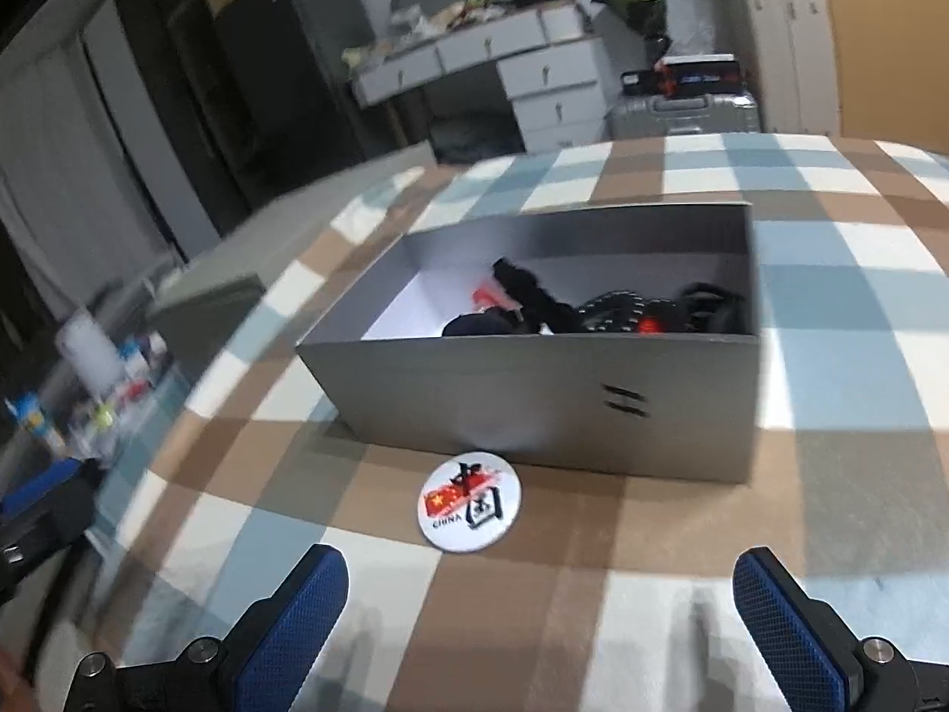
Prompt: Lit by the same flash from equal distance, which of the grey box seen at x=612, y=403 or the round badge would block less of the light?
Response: The round badge.

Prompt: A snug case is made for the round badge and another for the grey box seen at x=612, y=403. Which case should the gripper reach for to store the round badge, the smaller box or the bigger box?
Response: The smaller box.

